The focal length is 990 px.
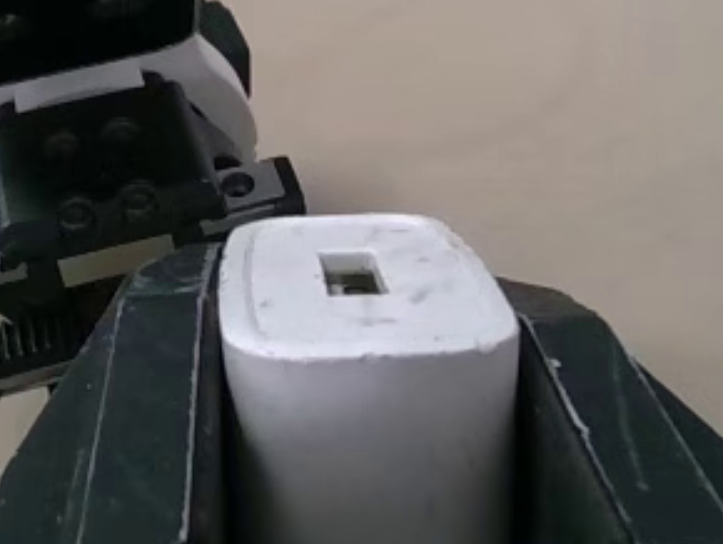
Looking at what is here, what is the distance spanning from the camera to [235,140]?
186 millimetres

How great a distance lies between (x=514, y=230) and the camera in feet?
0.83

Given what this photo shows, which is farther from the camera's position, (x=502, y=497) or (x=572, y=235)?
(x=572, y=235)

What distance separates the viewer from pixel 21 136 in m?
0.15

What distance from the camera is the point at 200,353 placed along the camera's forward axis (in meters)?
0.07

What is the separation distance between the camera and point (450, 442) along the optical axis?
71 mm

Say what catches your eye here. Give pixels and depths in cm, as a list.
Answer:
- charger [370,348]: 6.9 cm

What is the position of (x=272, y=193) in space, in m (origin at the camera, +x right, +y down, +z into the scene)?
(-0.014, -0.013, 0.156)

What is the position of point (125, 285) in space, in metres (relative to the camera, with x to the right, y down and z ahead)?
(-0.020, 0.001, 0.082)

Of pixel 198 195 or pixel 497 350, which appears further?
pixel 198 195

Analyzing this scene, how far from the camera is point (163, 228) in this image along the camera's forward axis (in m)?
0.14

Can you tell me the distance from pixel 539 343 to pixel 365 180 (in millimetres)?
208

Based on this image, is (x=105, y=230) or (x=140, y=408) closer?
(x=140, y=408)

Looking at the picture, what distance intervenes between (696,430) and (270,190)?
97 mm

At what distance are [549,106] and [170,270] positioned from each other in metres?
0.24

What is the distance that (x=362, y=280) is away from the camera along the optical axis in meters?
0.08

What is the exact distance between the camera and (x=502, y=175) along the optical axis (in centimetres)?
27.6
